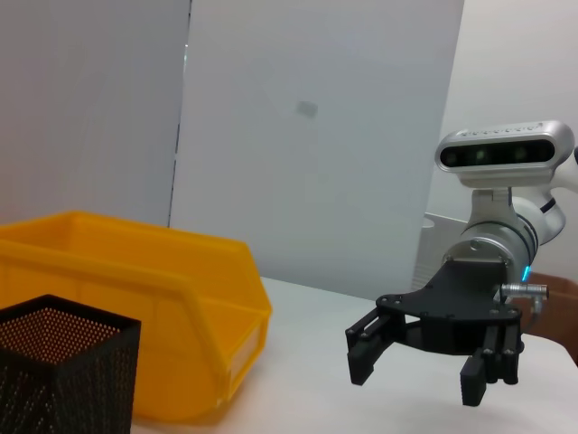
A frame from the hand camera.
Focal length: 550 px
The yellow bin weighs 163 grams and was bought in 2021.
Q1. how far away is the surface at 127,251 from the camera in this shot
No need to be exact. Use a full sentence.
A1. The depth of the surface at 127,251 is 537 millimetres.

Q2. Distance of the surface at 350,145 from the lens? No need to be exact. Use a full sentence.
A2. By my estimate, the surface at 350,145 is 842 millimetres from the camera.

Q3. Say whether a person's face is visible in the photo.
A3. No, there isn't one.

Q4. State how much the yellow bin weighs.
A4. The yellow bin weighs 163 grams.

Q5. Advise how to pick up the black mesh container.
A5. Grip it gently by its sides or rim so the thin mesh doesn't bend.

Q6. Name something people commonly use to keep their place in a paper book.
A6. A bookmark

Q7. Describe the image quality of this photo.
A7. Slightly soft and a little grainy

Q8. Next: the surface at 187,154 or the trash can at 181,308, which is closer to the camera? Use a full sentence.
A8. Comparing how far the surface at 187,154 and the trash can at 181,308 are from the camera, the nearer is the trash can at 181,308.

